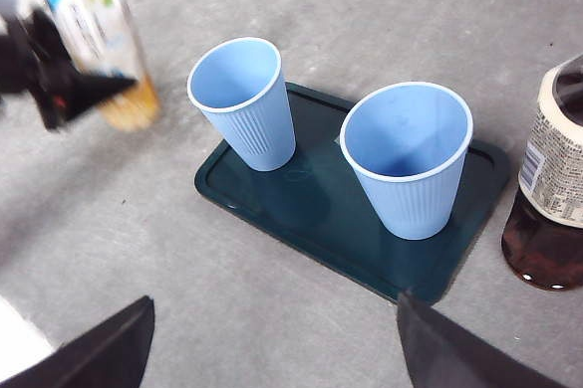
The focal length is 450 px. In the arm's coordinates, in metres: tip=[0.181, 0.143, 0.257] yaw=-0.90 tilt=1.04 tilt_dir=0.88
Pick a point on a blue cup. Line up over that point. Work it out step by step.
Blue cup: pixel (407, 135)
Where the gripper would land: below the image
Offset right in the image ≈ 0.051 m
Offset up in the image ≈ 0.201 m
Image right, in the arm's axes = (cos(yaw), sin(yaw)) = (cos(-0.90), sin(-0.90)) = (0.622, -0.783)
Image up, in the arm's axes = (-sin(yaw), cos(yaw)) = (0.783, 0.622)
Move = offset right · image right + offset up · image up = 0.051 · (0.622, -0.783) + 0.201 · (0.783, 0.622) = (0.189, 0.085) m
Goal = tip + move = (0.181, 0.143) + (0.189, 0.085) = (0.370, 0.228) m
Length of the move = √(0.189² + 0.085²) = 0.207 m
Lined up to begin with (within 0.02 m)? 0.207 ≥ 0.02, so no
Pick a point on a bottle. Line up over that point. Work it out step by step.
Bottle: pixel (543, 233)
Where the gripper would land: below the image
Offset right in the image ≈ 0.112 m
Offset up in the image ≈ 0.093 m
Image right, in the arm's axes = (cos(yaw), sin(yaw)) = (cos(-0.90), sin(-0.90)) = (0.622, -0.783)
Image up, in the arm's axes = (-sin(yaw), cos(yaw)) = (0.783, 0.622)
Move = offset right · image right + offset up · image up = 0.112 · (0.622, -0.783) + 0.093 · (0.783, 0.622) = (0.142, -0.030) m
Goal = tip + move = (0.181, 0.143) + (0.142, -0.030) = (0.323, 0.113) m
Length of the move = √(0.142² + (-0.030)²) = 0.145 m
Lined up to begin with (within 0.02 m)? 0.145 ≥ 0.02, so no
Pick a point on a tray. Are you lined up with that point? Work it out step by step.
Tray: pixel (309, 203)
Where the gripper would land: below the image
Offset right in the image ≈ -0.044 m
Offset up in the image ≈ 0.197 m
Image right, in the arm's axes = (cos(yaw), sin(yaw)) = (cos(-0.90), sin(-0.90)) = (0.622, -0.783)
Image up, in the arm's axes = (-sin(yaw), cos(yaw)) = (0.783, 0.622)
Move = offset right · image right + offset up · image up = -0.044 · (0.622, -0.783) + 0.197 · (0.783, 0.622) = (0.127, 0.157) m
Goal = tip + move = (0.181, 0.143) + (0.127, 0.157) = (0.308, 0.300) m
Length of the move = √(0.127² + 0.157²) = 0.202 m
Lined up (within 0.02 m)? 0.202 ≥ 0.02, so no
